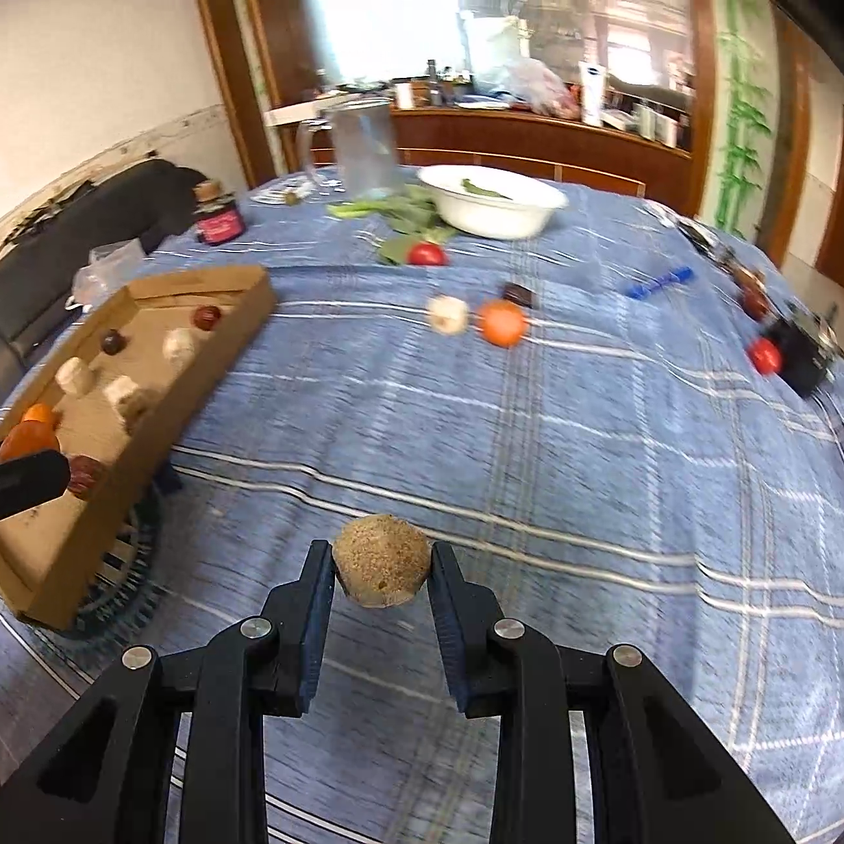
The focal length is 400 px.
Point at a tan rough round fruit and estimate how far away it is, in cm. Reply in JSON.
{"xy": [381, 566], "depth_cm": 10.5}
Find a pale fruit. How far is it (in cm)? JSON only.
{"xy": [446, 315], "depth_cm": 25.8}
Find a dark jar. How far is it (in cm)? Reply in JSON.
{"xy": [218, 217], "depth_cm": 42.1}
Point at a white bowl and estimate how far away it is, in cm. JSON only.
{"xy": [493, 201], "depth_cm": 29.6}
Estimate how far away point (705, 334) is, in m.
0.237
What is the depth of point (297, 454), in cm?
21.8
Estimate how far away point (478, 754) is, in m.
0.118
